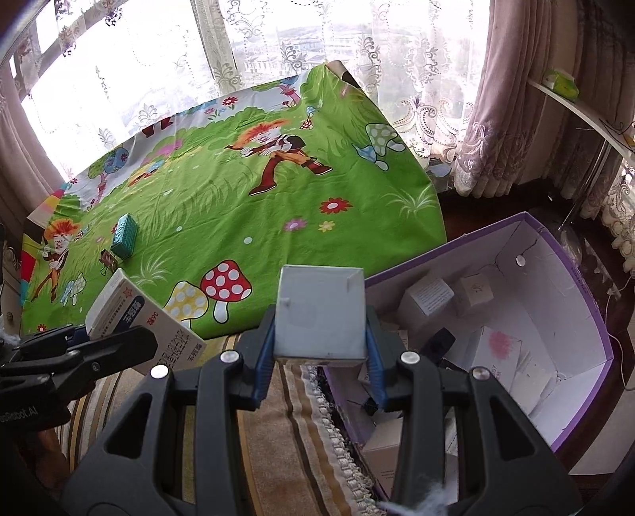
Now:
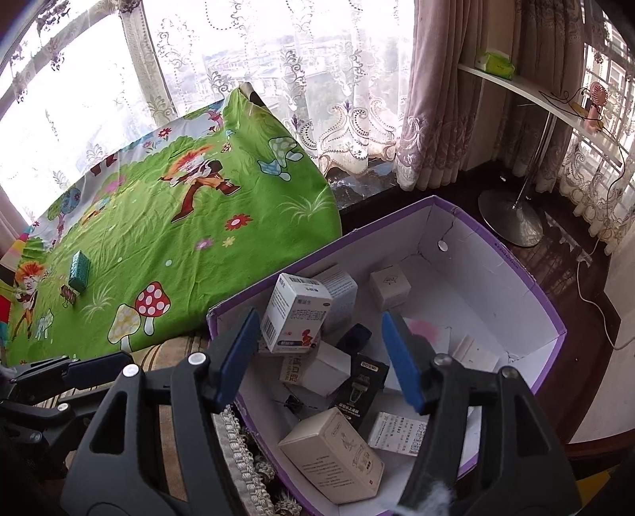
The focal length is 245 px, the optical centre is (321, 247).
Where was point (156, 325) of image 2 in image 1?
[232, 312]
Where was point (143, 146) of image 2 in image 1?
[204, 112]
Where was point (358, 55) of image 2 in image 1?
[434, 53]
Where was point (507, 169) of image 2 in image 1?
[555, 189]
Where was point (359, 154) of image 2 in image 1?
[422, 152]
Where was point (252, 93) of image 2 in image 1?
[345, 73]
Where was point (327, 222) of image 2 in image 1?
[435, 222]
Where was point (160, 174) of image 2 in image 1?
[226, 142]
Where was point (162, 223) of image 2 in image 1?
[235, 195]
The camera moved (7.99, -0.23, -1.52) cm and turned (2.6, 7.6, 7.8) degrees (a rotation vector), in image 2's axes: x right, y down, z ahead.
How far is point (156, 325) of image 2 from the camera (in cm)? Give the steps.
In image 1: (232, 312)
Lens distortion: too large to triangulate
Depth ≈ 21.4 cm
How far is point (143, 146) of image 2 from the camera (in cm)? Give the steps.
In image 1: (204, 112)
Lens distortion: too large to triangulate
Depth ≈ 52.1 cm
